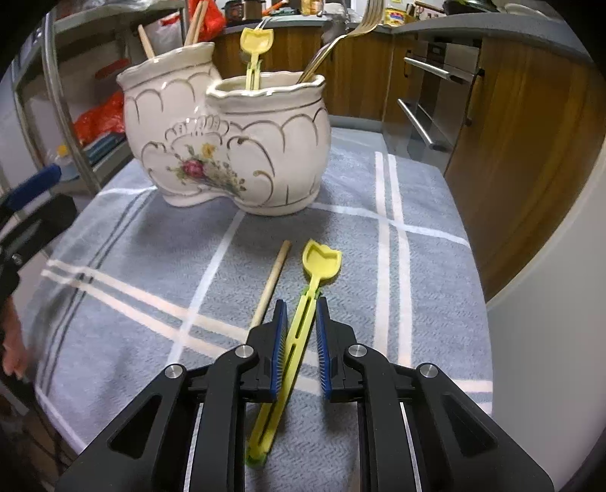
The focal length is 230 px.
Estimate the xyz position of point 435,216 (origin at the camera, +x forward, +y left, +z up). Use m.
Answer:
(0.179, -0.115, 0.029)

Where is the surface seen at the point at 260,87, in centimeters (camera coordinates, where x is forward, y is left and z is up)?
(14.9, 3.4, 12.9)

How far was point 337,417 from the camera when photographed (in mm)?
93

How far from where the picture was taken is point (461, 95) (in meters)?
0.372

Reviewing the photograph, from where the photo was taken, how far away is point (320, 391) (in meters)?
0.102

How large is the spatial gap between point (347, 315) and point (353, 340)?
0.042 meters

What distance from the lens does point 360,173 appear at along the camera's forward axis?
8.33 inches

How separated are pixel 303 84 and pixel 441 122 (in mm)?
626

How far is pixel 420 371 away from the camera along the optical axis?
63 mm

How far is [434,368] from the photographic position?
0.205 ft

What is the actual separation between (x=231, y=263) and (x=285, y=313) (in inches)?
2.39

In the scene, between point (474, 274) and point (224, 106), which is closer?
point (224, 106)

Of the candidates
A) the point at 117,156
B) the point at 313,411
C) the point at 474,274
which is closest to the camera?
the point at 313,411

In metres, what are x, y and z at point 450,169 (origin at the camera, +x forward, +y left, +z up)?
(0.485, -0.373, 0.205)

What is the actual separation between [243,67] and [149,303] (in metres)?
1.649

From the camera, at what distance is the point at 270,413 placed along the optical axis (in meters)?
0.091

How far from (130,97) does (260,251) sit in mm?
155

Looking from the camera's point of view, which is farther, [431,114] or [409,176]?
[431,114]

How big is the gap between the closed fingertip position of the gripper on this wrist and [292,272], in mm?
30

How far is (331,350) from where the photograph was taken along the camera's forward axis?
8.0 cm

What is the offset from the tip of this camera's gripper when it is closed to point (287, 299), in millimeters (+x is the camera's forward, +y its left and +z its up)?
(6, 11, 7)

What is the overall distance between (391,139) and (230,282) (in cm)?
129.6

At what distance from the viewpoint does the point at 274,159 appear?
0.430ft

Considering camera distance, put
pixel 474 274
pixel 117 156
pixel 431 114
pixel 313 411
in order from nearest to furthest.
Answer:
1. pixel 313 411
2. pixel 474 274
3. pixel 117 156
4. pixel 431 114

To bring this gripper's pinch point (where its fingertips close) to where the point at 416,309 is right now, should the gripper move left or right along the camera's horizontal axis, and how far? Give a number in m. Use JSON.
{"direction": "right", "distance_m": 0.068}

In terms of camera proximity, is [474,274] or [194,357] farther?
[474,274]

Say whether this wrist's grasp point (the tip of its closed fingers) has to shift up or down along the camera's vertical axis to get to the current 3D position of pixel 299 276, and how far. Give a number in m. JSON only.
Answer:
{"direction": "up", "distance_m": 0.020}
